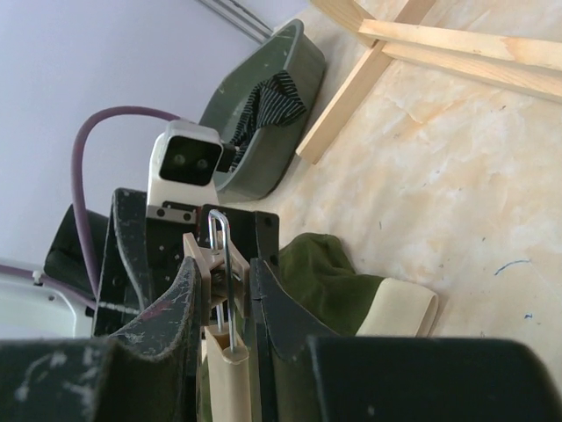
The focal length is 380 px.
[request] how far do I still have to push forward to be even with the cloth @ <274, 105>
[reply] 28.1 centimetres
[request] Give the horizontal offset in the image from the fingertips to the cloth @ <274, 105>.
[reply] 3.7 centimetres to the right
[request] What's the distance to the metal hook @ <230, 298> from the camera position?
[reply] 14.0 centimetres
